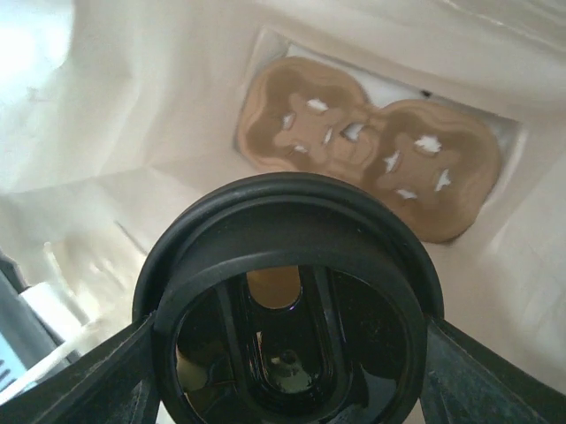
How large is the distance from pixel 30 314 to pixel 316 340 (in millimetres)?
358

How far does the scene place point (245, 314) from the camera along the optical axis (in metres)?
0.088

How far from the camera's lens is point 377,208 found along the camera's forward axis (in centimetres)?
9.3

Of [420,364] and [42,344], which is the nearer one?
[420,364]

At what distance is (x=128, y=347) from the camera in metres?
0.072

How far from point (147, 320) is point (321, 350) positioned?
4.5cm

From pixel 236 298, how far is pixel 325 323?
0.90 inches

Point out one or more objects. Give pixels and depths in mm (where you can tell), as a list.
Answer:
- black lid [287,205]: 91 mm
- brown cup carrier [363,150]

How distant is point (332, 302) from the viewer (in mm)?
84

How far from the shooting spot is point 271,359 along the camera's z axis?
0.093 meters

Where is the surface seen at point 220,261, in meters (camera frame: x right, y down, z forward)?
(-0.013, 0.010, 0.075)

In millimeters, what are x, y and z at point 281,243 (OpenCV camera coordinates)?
(0, 7, 75)

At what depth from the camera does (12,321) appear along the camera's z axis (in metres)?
0.331

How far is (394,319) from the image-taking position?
8.4cm

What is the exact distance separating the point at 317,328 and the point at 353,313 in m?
0.010

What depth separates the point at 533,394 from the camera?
55 millimetres

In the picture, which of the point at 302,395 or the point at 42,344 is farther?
the point at 42,344
